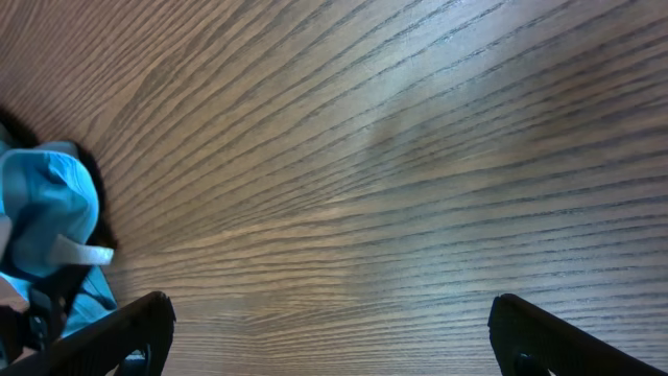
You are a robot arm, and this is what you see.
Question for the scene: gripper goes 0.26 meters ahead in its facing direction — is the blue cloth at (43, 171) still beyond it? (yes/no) no
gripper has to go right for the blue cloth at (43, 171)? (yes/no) no
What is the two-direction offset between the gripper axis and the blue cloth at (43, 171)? left: 0.244 meters / down: 0.035 meters
